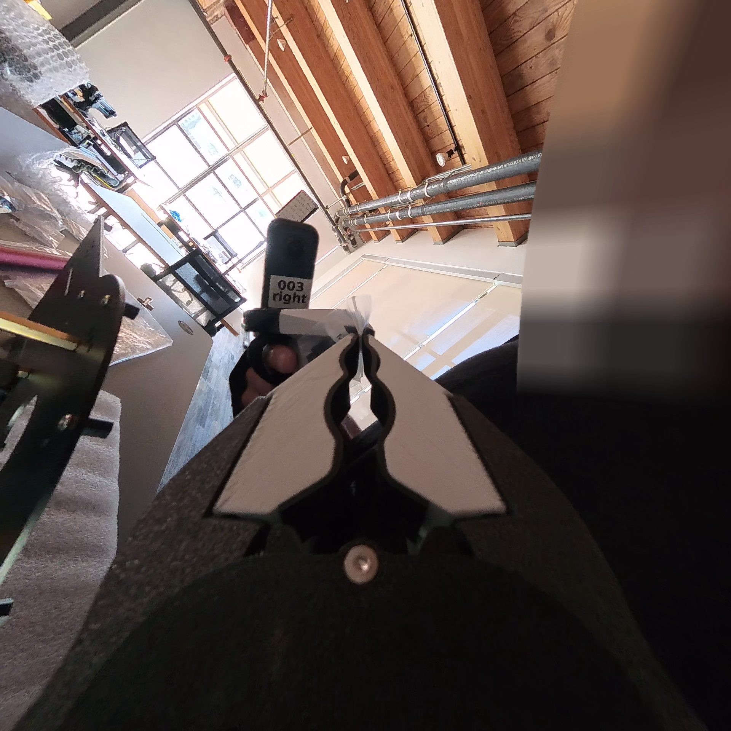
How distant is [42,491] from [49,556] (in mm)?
157

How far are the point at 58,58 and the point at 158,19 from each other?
6.569 meters

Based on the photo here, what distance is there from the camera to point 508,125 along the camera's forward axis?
7.823 feet

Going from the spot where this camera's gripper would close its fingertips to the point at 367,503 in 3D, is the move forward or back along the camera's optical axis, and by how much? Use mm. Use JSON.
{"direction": "forward", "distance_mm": 110}

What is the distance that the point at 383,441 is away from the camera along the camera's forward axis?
81 millimetres

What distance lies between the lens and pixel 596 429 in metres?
0.204

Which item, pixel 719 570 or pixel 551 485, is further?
pixel 719 570

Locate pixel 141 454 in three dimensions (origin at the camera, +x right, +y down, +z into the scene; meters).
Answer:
(-0.215, 0.085, 0.294)

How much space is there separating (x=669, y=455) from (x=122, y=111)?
709.7 cm

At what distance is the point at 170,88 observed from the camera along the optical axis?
474.0 cm

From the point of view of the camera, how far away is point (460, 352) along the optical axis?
2348 mm

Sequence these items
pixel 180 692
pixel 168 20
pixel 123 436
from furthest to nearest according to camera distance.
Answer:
1. pixel 168 20
2. pixel 123 436
3. pixel 180 692

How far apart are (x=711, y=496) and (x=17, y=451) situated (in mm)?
306

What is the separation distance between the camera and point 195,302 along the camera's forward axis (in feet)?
7.162

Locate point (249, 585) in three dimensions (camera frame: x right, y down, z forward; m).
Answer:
(-0.018, 0.035, 0.049)

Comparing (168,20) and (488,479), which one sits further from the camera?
(168,20)

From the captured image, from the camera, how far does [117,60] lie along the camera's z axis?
444.7cm

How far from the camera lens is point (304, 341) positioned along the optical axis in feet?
0.623

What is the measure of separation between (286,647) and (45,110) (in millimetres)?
3203

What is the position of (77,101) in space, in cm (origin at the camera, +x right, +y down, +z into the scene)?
(-284.5, -260.8, 303.0)

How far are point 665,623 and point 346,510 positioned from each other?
20.0 cm

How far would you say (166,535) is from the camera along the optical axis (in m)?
0.059

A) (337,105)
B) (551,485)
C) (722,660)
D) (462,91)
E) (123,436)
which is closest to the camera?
(551,485)

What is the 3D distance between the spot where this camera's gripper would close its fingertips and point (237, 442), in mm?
88

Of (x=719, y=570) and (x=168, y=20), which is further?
(x=168, y=20)

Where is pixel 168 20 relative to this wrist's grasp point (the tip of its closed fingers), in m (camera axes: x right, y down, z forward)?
(-2.861, -5.001, 4.309)

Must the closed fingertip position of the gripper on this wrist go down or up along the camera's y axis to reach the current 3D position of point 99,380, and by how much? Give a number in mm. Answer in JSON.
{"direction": "down", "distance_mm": 19}
